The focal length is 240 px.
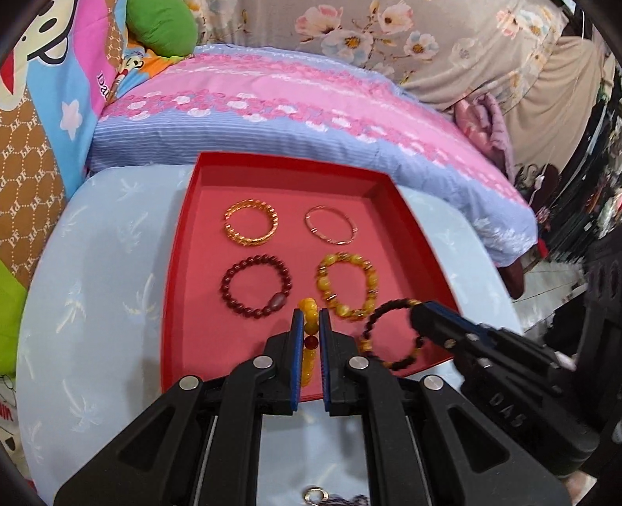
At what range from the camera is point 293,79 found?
1.774 ft

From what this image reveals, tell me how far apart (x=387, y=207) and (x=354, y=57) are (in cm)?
97.3

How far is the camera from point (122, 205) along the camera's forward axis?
21.7cm

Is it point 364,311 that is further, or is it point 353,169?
point 353,169

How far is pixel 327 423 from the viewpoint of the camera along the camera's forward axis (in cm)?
15.4

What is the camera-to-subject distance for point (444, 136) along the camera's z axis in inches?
26.44

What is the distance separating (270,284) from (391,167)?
1.025ft

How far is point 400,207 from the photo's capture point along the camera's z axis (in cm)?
27.8

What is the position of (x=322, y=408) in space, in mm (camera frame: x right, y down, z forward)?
(9, 122, 161)

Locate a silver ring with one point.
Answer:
[315,495]

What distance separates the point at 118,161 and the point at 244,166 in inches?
9.29

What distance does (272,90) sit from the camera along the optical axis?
435mm

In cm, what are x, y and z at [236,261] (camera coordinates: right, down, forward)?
(-7.0, 0.8, 21.9)

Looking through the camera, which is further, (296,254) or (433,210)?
(433,210)

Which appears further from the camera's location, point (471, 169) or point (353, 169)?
point (471, 169)

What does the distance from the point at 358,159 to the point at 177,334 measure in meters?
0.36

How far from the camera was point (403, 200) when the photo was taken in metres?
0.27

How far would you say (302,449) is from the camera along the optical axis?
0.448 ft
